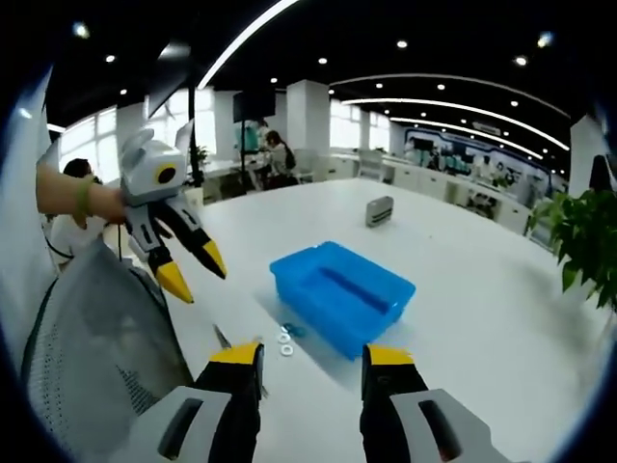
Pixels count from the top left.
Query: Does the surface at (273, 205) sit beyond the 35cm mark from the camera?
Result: yes
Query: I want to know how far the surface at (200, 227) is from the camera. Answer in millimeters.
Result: 227mm
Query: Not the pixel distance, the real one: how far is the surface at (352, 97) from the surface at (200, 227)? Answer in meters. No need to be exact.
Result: 5.99m
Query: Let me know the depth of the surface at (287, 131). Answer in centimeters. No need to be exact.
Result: 396cm
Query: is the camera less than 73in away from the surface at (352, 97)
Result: no
